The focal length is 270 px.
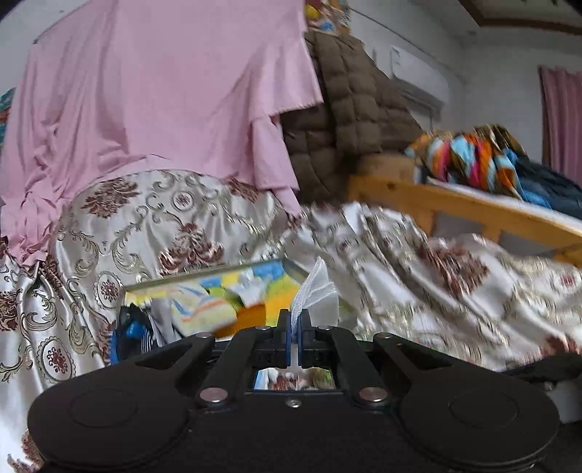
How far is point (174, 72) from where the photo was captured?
78.2 cm

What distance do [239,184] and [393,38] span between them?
1.680 meters

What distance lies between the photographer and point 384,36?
4.379 ft

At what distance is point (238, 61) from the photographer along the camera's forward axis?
89.0 centimetres

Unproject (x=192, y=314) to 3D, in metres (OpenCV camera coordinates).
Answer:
(-0.137, 0.084, 0.344)

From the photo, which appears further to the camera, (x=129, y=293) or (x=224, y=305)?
(x=129, y=293)

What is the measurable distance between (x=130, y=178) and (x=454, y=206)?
2.659ft

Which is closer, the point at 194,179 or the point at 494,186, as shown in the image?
the point at 494,186

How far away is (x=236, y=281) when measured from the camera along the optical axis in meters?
0.515

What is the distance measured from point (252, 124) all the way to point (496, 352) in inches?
32.45

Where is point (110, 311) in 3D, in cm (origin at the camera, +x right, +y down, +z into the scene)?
(-31.3, 10.2, 37.9)

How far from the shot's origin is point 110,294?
40.2cm

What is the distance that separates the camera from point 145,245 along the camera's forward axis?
49.7cm

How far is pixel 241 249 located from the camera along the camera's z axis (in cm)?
61.0

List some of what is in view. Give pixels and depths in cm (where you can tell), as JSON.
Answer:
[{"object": "colourful tray", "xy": [218, 295]}, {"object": "white cloth", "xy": [313, 291], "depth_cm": 16.1}, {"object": "pink garment", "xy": [164, 91], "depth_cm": 78.6}]

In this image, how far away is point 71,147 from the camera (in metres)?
0.639

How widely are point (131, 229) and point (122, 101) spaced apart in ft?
1.874

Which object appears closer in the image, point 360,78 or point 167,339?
point 167,339
